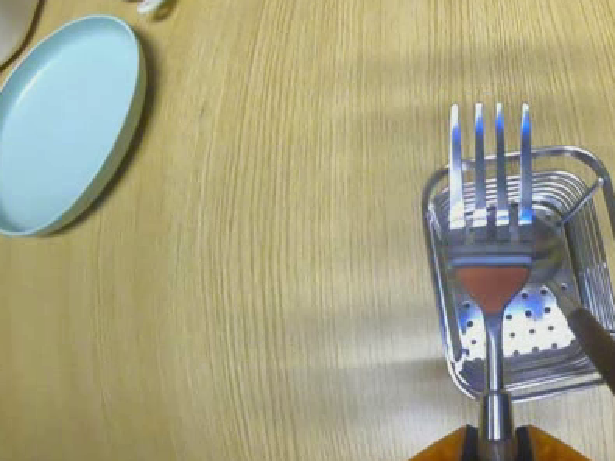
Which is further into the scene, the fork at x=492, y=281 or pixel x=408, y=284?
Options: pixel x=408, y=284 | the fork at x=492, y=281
pixel x=408, y=284
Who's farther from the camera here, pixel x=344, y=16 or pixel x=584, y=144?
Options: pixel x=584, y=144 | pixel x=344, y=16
pixel x=344, y=16
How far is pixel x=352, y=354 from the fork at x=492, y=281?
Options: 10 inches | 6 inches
6 inches
